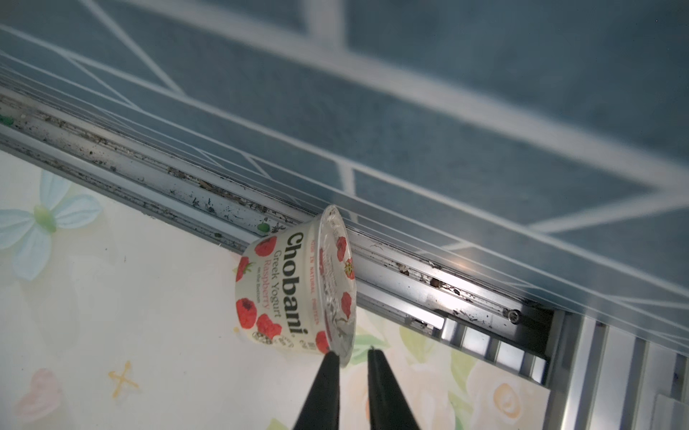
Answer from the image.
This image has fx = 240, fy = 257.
Question: In this wrist-cam shot, is the squarish Chobani Flip cup on the left or the right side of the fingers? Use a full sentence.
Answer: Measured against the claw, the squarish Chobani Flip cup lies left.

Question: Suppose you drive the end effector forward by 10 millimetres. Would you still come up short of the squarish Chobani Flip cup?
Answer: yep

